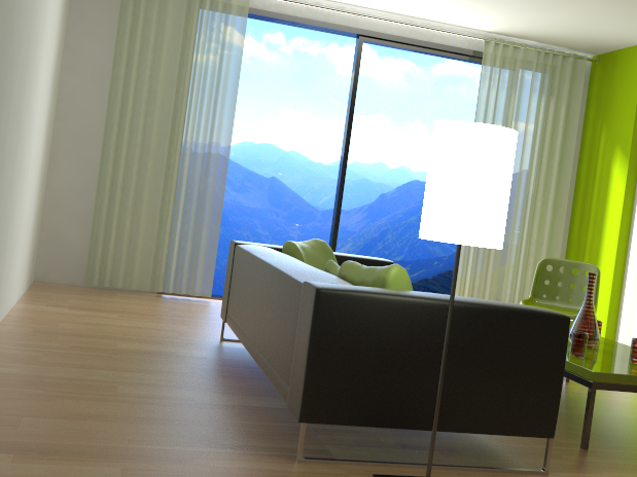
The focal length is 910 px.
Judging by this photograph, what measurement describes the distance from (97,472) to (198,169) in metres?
4.87

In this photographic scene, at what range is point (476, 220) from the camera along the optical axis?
2.91 metres

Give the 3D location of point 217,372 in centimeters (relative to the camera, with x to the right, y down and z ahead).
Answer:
(-51, 68, 469)

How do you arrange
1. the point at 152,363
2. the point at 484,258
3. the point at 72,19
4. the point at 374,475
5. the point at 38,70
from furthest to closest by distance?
the point at 484,258 → the point at 72,19 → the point at 38,70 → the point at 152,363 → the point at 374,475

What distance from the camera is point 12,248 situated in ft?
18.2

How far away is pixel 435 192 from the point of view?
2.96 meters

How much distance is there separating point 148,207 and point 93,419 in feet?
13.6

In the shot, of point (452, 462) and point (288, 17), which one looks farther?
point (288, 17)

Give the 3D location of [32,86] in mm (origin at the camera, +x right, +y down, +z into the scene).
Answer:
(-1666, -888, 5448)

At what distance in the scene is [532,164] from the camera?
27.0ft

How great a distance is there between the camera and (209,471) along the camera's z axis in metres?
3.03

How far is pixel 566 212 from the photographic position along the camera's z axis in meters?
8.45

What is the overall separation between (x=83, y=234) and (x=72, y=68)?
134 cm

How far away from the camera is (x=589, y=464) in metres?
3.70

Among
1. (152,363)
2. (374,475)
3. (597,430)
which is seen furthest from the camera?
(152,363)

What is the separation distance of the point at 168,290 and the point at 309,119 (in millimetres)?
7050

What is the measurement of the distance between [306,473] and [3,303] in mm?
2942

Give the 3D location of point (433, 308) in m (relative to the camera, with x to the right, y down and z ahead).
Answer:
(0.42, 0.26, 3.31)

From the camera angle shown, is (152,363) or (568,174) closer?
(152,363)

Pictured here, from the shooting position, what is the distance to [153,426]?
3.52m

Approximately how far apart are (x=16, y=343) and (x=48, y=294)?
2.06 meters

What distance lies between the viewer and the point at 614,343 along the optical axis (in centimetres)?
512

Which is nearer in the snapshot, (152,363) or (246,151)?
(152,363)
